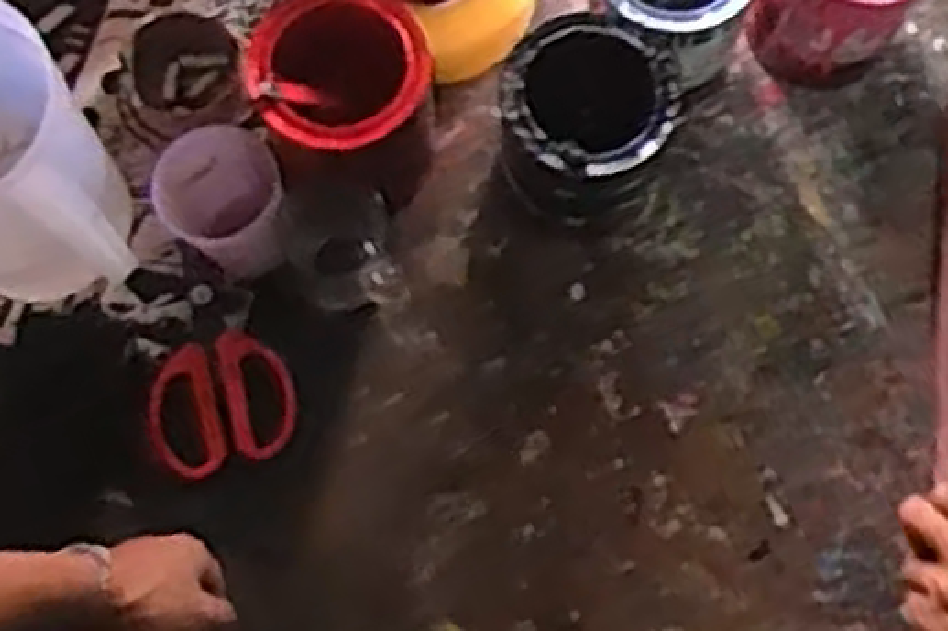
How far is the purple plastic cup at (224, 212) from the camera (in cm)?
84.9
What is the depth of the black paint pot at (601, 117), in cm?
87.0
